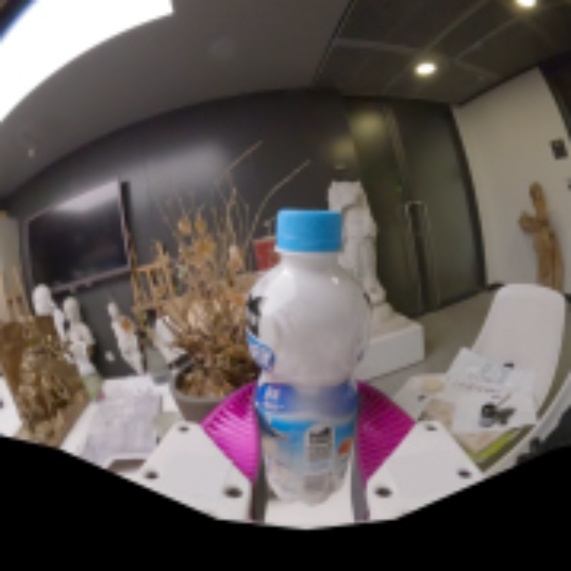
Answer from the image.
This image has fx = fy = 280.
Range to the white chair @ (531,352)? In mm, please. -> Roughly 701 millimetres.
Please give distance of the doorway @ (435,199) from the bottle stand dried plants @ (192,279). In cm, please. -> It's about 330.7 centimetres.
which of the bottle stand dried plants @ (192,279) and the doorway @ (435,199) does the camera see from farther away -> The doorway, I'd say.
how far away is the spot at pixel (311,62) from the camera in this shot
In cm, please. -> Roughly 190.2 centimetres from the viewpoint.
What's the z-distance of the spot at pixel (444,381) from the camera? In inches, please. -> Estimated at 37.4 inches.
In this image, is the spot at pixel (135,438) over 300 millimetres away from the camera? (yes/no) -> yes
